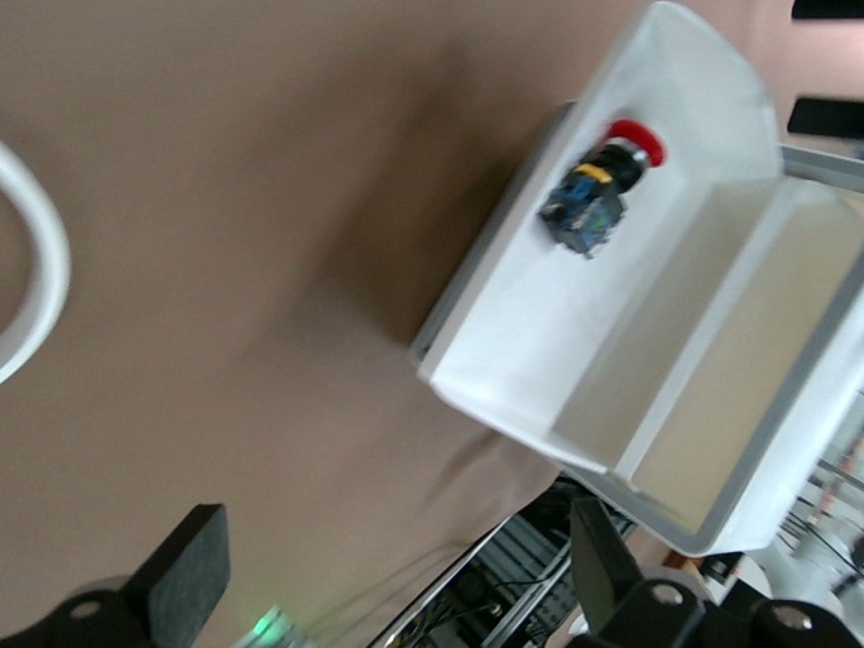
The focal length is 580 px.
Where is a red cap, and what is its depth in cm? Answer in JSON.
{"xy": [626, 129], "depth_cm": 34.3}
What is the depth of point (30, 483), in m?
0.343
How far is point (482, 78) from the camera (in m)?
0.460
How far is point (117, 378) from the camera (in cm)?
35.4
